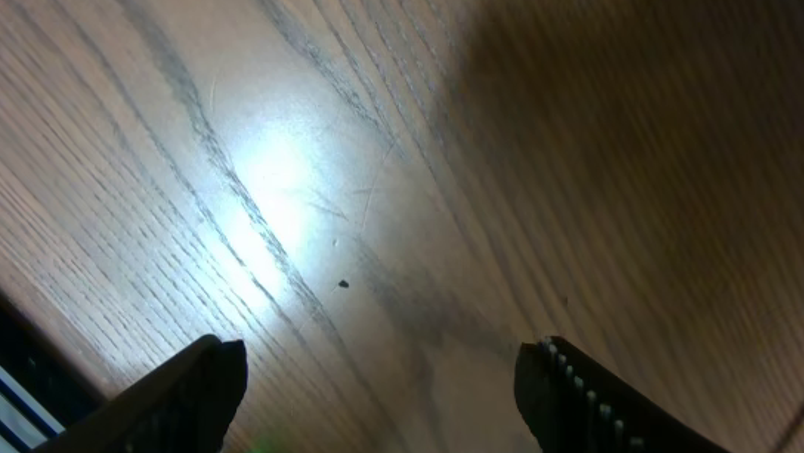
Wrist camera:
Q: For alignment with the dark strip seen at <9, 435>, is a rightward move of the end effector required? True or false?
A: False.
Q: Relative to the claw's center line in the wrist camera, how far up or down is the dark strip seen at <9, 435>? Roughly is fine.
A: Down: 14 cm.
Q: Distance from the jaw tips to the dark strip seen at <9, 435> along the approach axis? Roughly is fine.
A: 9 cm.
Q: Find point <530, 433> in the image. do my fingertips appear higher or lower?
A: Higher.
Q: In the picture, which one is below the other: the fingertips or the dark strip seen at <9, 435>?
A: The dark strip seen at <9, 435>.
